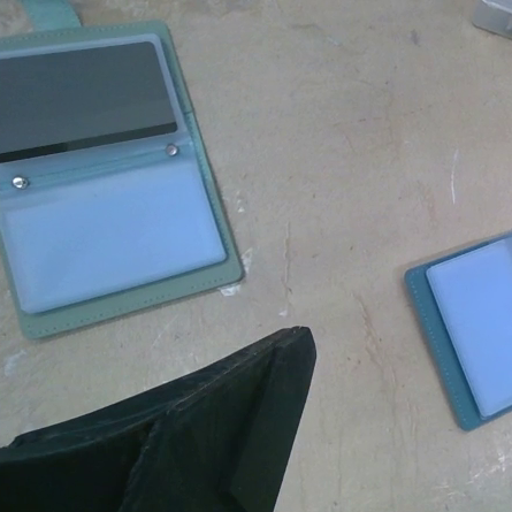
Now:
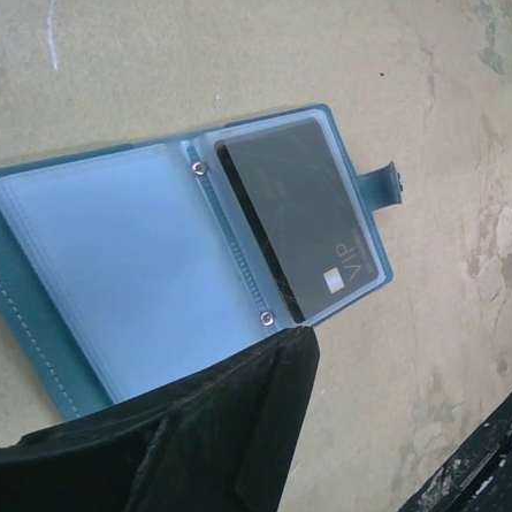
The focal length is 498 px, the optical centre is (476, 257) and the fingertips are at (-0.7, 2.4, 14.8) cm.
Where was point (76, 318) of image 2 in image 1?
[462, 353]
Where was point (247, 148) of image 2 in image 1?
out of view
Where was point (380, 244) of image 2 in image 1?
out of view
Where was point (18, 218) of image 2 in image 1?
[438, 291]
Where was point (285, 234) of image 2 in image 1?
out of view
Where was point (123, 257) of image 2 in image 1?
[482, 311]
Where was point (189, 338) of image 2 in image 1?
out of view
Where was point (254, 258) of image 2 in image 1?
out of view
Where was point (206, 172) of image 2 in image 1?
out of view
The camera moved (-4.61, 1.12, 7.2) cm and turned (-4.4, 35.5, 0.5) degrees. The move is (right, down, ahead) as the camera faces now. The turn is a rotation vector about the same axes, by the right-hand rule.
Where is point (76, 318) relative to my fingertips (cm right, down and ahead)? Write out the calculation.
Same point in image 1: (462, 353)
Lens distortion: too large to triangulate
Depth: about 16.8 cm
Right of the camera: about -13.7 cm
Down from the camera: about 2.1 cm
Offset = (right, down, depth) - fingertips = (-13.7, 2.1, 16.8) - (-0.7, 2.4, 14.8) = (-13.0, -0.3, 2.0) cm
If I closed now, would that point be between the fingertips? no
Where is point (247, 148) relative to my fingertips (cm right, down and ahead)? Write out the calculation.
Same point in image 1: out of view, so can't triangulate
Depth: about 21.9 cm
Right of the camera = (x - centre x) * depth / focal length = (247 - 476) * 21.9 / 498 = -10.1 cm
Down from the camera = (y - centre y) * depth / focal length = (148 - 257) * 21.9 / 498 = -4.8 cm
Offset = (right, down, depth) - fingertips = (-10.1, -4.8, 21.9) - (-0.7, 2.4, 14.8) = (-9.4, -7.2, 7.1) cm
If I closed now, would that point be between the fingertips? no
